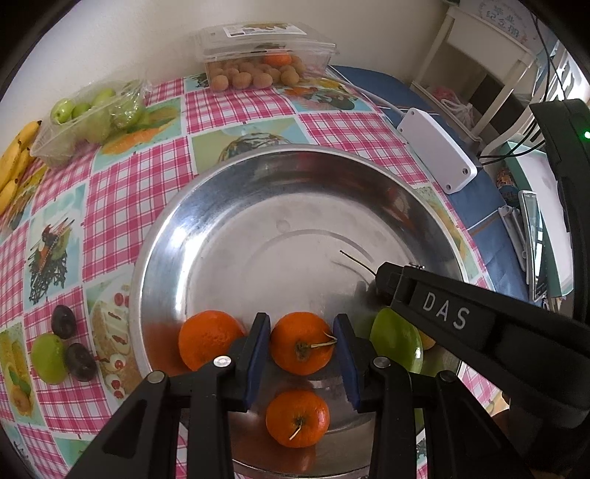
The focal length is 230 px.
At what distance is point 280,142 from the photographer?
7.87 inches

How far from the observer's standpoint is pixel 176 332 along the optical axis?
0.393 ft

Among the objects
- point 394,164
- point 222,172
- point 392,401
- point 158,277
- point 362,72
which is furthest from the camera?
point 362,72

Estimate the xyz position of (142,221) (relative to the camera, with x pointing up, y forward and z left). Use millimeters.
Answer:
(30, 151, 128)

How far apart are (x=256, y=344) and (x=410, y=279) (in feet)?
0.213

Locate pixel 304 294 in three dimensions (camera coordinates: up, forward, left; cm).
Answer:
(-2.4, 15.3, -0.4)

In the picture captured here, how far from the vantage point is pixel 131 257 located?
13.9cm

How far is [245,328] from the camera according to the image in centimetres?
13.8

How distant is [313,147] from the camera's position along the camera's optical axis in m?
0.161

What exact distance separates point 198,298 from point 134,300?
0.146 feet

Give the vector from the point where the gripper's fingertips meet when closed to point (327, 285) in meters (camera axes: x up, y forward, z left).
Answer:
(0.016, 0.027, -0.020)

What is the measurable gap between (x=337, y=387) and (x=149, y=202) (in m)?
0.204

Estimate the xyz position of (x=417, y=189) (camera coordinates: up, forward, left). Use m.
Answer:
(0.075, 0.211, -0.127)

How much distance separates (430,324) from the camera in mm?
55

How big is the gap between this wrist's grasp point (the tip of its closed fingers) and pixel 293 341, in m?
0.022

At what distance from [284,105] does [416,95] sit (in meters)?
0.334

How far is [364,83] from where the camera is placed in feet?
0.998

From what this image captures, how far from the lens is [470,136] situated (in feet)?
1.048

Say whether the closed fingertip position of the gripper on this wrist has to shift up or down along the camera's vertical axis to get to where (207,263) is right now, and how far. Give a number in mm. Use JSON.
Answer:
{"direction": "up", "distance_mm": 32}

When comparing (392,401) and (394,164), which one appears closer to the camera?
(392,401)

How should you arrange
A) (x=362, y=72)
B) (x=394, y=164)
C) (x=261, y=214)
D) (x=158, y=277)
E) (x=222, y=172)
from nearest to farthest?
(x=158, y=277) → (x=222, y=172) → (x=261, y=214) → (x=394, y=164) → (x=362, y=72)

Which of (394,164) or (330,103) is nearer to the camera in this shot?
(394,164)

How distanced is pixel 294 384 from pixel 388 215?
14.8 centimetres

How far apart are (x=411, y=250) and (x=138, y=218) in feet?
0.751

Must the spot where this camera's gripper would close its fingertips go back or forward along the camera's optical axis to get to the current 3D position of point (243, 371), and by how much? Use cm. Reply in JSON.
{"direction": "back", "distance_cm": 5.8}

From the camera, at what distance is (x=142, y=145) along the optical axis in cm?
17.4

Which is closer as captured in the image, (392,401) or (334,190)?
(392,401)
